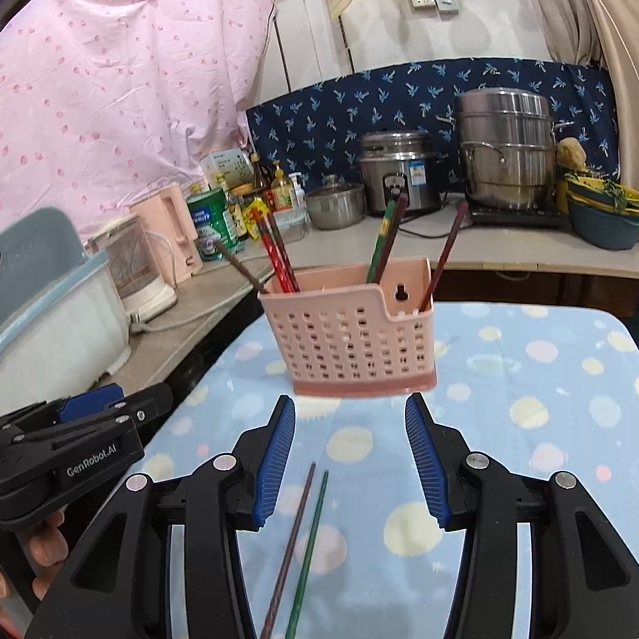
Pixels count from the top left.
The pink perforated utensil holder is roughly 17.9 centimeters across.
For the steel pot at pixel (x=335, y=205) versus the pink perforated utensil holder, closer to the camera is the pink perforated utensil holder.
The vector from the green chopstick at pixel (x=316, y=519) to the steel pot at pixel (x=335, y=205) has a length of 79.6 centimeters.
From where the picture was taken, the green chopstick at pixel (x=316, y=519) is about 24.9 centimeters away.
